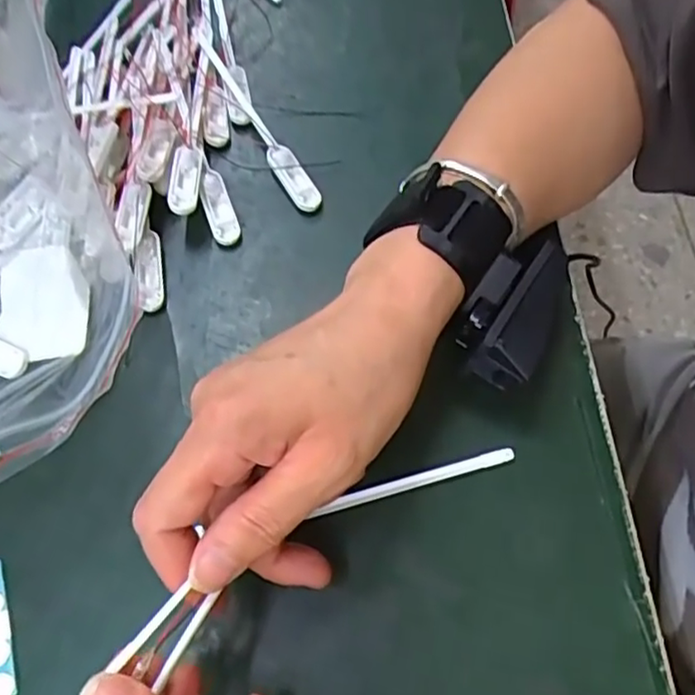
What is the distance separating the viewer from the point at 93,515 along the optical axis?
299mm

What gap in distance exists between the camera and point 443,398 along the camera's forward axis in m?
0.304

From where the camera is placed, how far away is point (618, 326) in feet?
3.745

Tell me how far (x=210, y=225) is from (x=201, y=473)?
0.169 metres

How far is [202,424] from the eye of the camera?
0.227m

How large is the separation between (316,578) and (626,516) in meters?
0.137

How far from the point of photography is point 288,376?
0.233m

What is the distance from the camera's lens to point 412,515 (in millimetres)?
288

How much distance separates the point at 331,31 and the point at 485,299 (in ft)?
0.799

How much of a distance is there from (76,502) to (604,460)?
23.9 centimetres

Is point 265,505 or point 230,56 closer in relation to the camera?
point 265,505

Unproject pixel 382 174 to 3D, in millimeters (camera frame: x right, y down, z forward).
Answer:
(20, -96, 368)

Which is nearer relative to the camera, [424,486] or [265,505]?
[265,505]

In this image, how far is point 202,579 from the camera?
0.743 feet

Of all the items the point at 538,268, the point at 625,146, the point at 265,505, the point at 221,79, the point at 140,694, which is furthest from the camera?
the point at 221,79

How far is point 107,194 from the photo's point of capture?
0.349 meters

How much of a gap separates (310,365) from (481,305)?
0.300 ft

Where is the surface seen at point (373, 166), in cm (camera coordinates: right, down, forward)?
(1.5, -10.1, 37.2)

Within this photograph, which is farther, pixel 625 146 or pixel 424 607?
pixel 625 146

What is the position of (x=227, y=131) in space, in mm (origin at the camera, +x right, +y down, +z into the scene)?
(-70, -125, 383)

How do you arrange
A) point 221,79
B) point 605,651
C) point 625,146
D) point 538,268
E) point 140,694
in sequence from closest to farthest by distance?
point 140,694 → point 605,651 → point 538,268 → point 625,146 → point 221,79

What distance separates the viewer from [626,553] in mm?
279

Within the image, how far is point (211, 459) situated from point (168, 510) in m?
0.022
